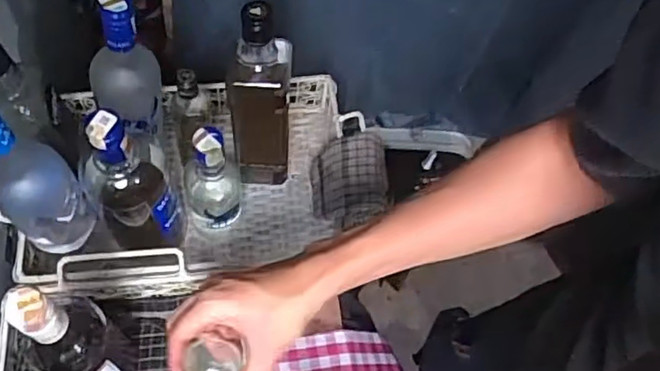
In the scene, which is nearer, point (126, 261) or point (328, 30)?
point (126, 261)

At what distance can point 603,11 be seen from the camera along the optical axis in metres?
0.760

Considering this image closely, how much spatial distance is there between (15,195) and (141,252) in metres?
0.160

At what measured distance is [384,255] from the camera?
50.3 centimetres

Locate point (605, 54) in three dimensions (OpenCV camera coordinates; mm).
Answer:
(333, -163, 801)

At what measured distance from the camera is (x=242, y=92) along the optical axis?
60.5cm

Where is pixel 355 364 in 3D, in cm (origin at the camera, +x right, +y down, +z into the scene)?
(2.5, 20.0, 70.9)

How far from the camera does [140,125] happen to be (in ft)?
2.043

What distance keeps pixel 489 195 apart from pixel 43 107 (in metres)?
0.429

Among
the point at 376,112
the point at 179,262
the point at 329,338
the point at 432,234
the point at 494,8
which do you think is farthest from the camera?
the point at 376,112

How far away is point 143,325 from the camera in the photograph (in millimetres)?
672

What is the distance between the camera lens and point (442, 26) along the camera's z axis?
830 mm

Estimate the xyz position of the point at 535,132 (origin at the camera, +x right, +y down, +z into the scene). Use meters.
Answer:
(0.157, -0.043, 0.503)

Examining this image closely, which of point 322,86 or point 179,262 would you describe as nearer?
point 179,262

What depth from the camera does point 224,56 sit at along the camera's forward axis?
2.830 feet

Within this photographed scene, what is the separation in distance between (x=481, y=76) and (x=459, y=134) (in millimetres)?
142

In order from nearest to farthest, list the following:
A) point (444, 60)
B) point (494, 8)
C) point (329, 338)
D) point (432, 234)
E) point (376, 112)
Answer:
point (432, 234) → point (329, 338) → point (494, 8) → point (444, 60) → point (376, 112)

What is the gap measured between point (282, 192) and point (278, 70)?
182mm

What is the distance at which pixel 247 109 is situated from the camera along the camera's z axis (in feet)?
2.032

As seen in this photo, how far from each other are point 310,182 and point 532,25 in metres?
0.337

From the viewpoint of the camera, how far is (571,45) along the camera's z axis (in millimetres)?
802

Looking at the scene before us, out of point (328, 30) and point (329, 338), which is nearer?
point (329, 338)

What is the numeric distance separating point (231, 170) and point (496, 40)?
16.10 inches
